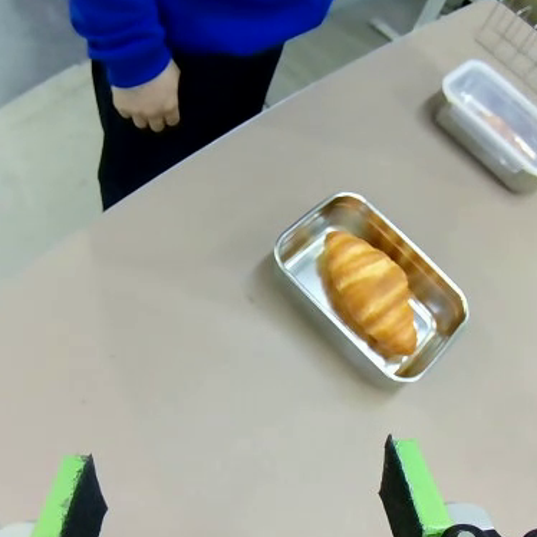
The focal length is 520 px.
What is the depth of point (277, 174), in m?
0.58
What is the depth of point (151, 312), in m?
0.50
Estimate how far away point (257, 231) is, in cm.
54.6
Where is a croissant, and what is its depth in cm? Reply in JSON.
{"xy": [365, 285], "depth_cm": 49.3}
